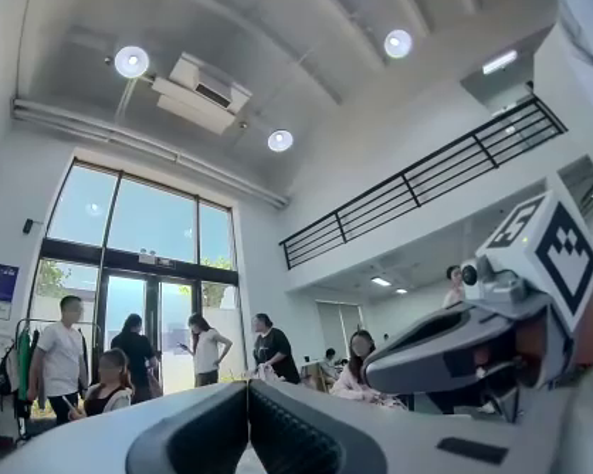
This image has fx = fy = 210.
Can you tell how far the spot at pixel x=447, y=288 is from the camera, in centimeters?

about 648.3 centimeters

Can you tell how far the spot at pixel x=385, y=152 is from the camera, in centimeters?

about 433.6 centimeters

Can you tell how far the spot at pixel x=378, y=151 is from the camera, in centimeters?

about 443.4 centimeters

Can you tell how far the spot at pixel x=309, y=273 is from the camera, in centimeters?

about 462.0 centimeters

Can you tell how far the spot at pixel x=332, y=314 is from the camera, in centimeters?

about 606.3 centimeters

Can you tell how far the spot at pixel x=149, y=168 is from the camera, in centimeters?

about 339.2 centimeters

